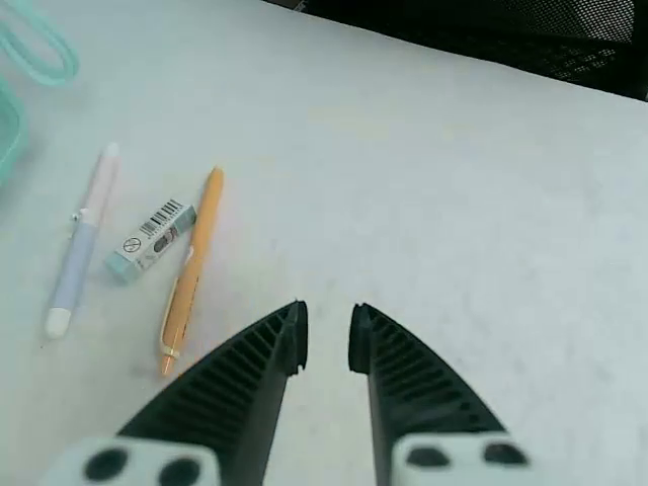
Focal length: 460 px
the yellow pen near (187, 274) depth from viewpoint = 10.8 in.
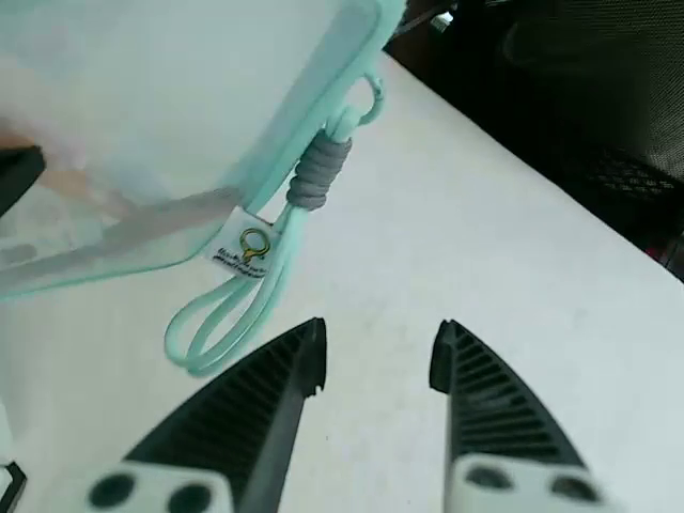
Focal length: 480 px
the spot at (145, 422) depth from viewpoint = 13.1 in.
